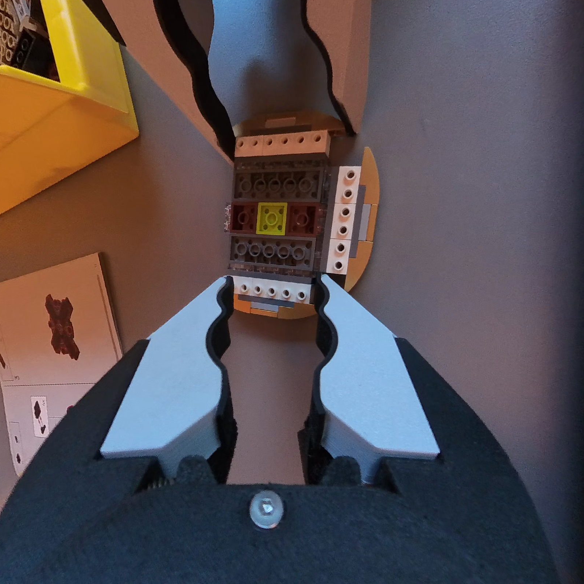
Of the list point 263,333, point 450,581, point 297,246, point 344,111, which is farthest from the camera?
point 263,333

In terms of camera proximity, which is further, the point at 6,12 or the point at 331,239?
the point at 6,12

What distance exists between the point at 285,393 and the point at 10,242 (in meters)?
0.270

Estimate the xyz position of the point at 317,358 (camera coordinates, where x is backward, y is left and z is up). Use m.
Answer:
(-0.161, -0.013, -0.037)

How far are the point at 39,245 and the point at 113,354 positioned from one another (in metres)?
0.112

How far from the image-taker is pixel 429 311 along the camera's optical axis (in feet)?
0.461

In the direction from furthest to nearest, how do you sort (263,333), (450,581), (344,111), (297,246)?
(263,333) > (297,246) > (344,111) > (450,581)

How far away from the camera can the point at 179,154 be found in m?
0.178

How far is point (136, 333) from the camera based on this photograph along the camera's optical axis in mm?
203

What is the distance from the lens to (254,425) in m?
0.178

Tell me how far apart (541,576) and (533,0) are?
0.177 m

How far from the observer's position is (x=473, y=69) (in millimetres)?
128

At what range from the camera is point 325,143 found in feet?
0.456

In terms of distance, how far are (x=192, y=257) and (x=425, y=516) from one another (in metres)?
0.168

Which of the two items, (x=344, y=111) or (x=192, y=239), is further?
(x=192, y=239)

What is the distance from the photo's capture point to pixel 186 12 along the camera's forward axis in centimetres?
12.3

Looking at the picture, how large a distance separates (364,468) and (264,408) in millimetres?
119

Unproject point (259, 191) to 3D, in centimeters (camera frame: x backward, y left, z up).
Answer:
(-15.1, 1.7, 5.1)

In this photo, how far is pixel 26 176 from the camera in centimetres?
19.0

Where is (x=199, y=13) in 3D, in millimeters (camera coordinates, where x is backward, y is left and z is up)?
(-132, 41, 122)

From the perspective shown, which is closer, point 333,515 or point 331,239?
point 333,515

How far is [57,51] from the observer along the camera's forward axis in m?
0.136

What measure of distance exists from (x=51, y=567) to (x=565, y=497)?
0.597 feet
